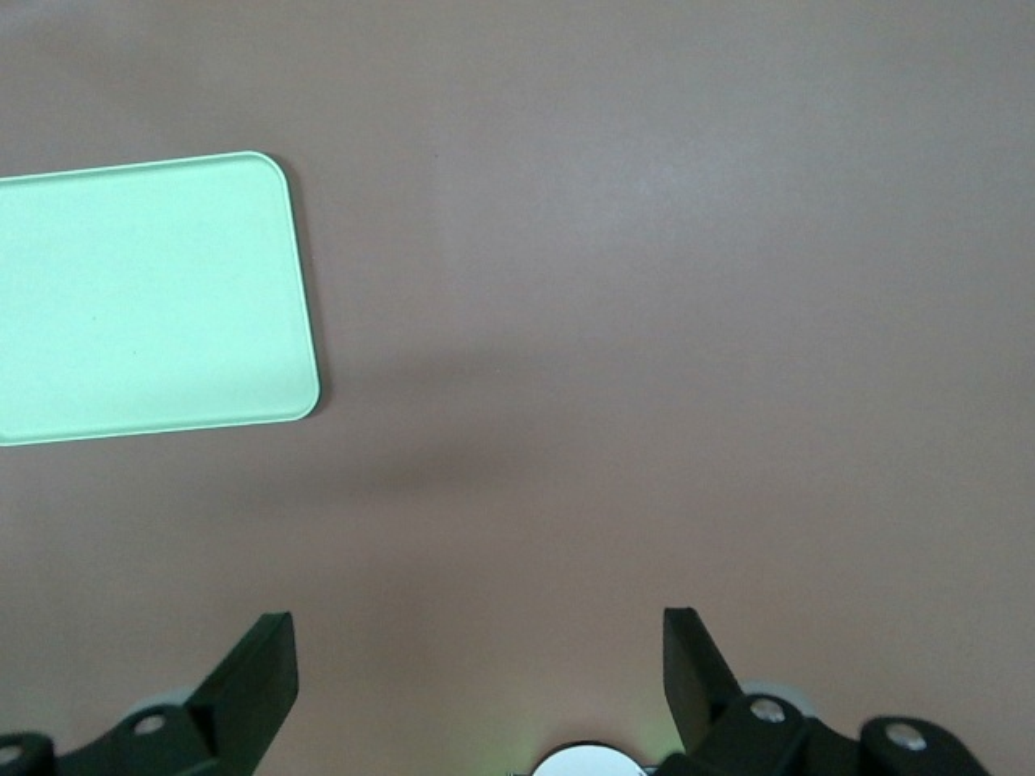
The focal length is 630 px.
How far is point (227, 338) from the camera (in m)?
0.636
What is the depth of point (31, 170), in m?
0.611
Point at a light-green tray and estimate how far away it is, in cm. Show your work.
Pixel: (152, 295)
Opposite edges: (136, 164), (161, 430)
Span in the image = √((161 - 136)² + (430 - 164)²) = 267 px
Real span ≈ 26.7 cm
Distance = focal length × real span / span in the image = 630 × 26.7 / 267 = 63.0 cm
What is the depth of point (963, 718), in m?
0.698
